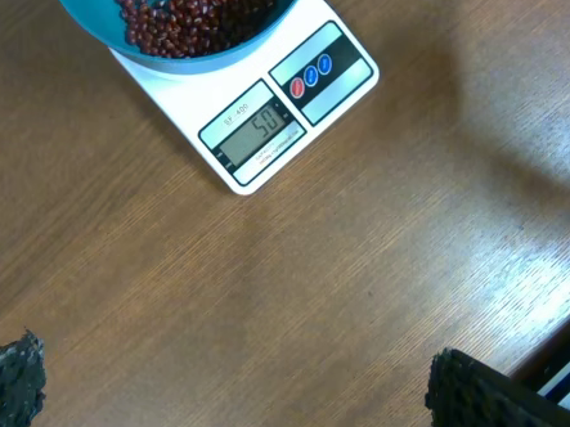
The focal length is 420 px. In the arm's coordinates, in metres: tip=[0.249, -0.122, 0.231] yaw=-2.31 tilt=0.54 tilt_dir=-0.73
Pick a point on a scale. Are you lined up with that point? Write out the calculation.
Scale: pixel (250, 109)
Spot straight below the gripper: (243, 288)
Error right in the image ≈ 0.004 m
Error up in the image ≈ 0.139 m
Image right, in the arm's axes = (cos(yaw), sin(yaw)) = (cos(-2.31), sin(-2.31)) = (-0.674, -0.739)
Image up, in the arm's axes = (-sin(yaw), cos(yaw)) = (0.739, -0.674)
Move = error right × image right + error up × image up = 0.004 × (-0.674, -0.739) + 0.139 × (0.739, -0.674) = (0.100, -0.097) m
Target = tip + move = (0.249, -0.122) + (0.100, -0.097) = (0.349, -0.219) m
Length of the move = √(0.100² + (-0.097)²) = 0.139 m
Lined up (within 0.02 m)? 0.139 ≥ 0.02, so no
